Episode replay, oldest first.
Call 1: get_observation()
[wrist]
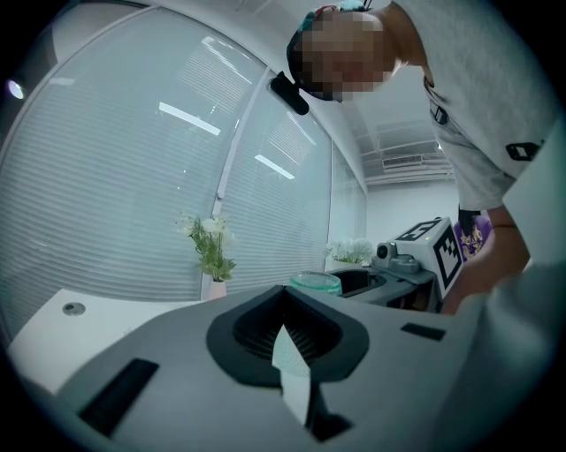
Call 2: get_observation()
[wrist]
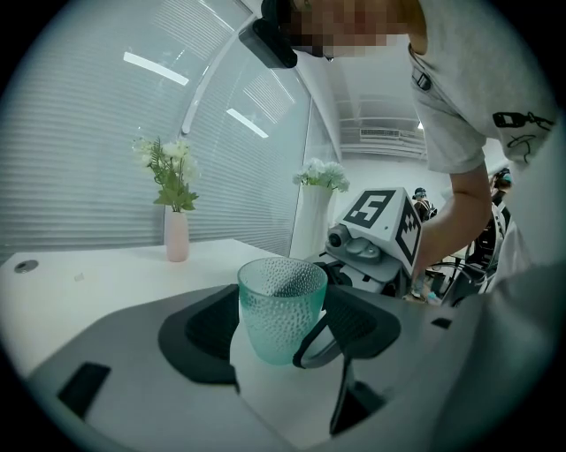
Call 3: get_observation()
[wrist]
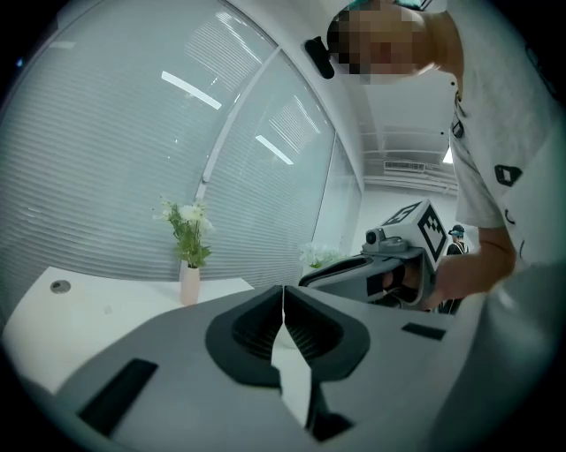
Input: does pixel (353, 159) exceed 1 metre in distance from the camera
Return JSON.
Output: {"value": true}
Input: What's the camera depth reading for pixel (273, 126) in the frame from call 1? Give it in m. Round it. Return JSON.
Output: {"value_m": 0.79}
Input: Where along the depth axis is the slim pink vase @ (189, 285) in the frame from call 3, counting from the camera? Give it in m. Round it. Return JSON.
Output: {"value_m": 0.32}
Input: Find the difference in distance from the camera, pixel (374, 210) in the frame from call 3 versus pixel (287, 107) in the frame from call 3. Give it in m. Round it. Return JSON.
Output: {"value_m": 2.15}
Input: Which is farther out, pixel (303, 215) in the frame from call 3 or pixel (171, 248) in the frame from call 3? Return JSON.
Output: {"value": "pixel (303, 215) in the frame from call 3"}
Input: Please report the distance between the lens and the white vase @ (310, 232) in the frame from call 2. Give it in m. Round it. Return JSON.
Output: {"value_m": 0.30}
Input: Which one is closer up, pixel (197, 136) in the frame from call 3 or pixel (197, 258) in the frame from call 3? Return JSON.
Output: {"value": "pixel (197, 258) in the frame from call 3"}
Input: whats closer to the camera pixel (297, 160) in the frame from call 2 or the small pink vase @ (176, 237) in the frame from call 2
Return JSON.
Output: {"value": "small pink vase @ (176, 237) in the frame from call 2"}
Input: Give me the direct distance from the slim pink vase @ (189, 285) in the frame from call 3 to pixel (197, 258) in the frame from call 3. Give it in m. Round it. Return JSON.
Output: {"value_m": 0.09}
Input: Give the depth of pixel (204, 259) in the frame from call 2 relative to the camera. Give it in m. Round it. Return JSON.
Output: {"value_m": 0.34}
